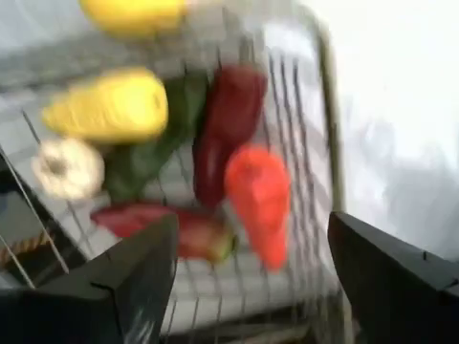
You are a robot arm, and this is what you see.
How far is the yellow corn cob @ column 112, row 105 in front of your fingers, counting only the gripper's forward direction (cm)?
7.3 cm.
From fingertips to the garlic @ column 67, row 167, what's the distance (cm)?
13.7 cm.
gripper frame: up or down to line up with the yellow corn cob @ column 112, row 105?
Up.
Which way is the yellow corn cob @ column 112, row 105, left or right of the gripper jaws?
Left.
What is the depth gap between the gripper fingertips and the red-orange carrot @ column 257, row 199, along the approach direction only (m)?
0.081 m.
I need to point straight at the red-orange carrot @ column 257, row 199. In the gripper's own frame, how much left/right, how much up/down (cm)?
Right by 1.0 cm, then down by 2.7 cm.
